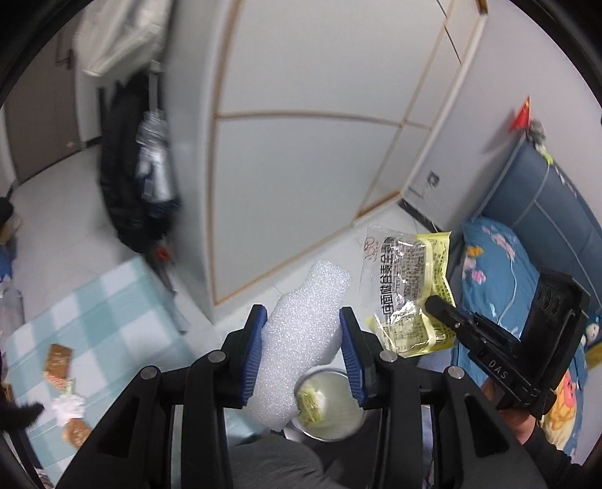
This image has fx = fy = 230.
**Give the 3D distance separating point <324, 189> and point <152, 263>. (Unit: centimetres) Reply in plain English.**
The distance from point <324, 189> to point <152, 263> is 74.3 cm.

**Depth of the light liner located at <331, 404> from the viewer? (Unit: centimetres) Reply in plain English.**
The distance between the lens and the light liner located at <331, 404> is 59.5 cm.

**whether the white foam sheet located at <301, 338> is farther from the viewer than point <198, 243>
Reply YES or NO.**
NO

**Depth reading at point <216, 111>? (Unit: centimetres) Reply in plain English.**
Point <216, 111> is at a depth of 28.0 cm.

